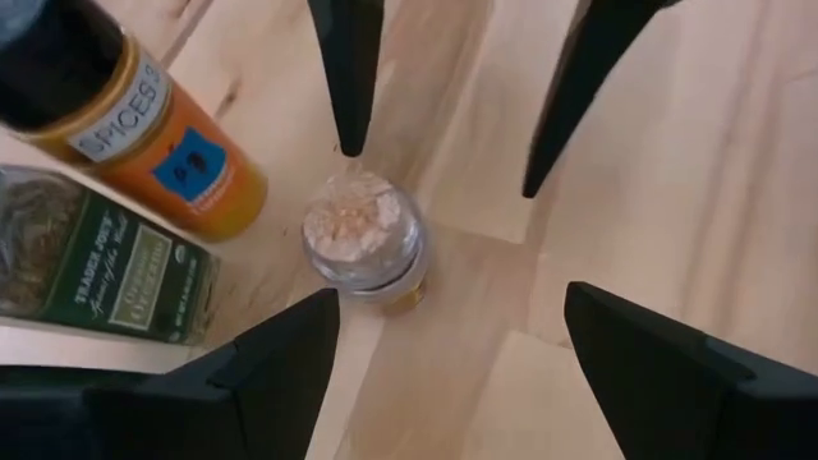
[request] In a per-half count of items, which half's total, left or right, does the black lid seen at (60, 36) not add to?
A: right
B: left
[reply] A: right
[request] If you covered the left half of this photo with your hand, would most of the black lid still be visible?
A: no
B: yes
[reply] A: no
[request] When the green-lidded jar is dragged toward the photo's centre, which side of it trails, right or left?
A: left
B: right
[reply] A: left
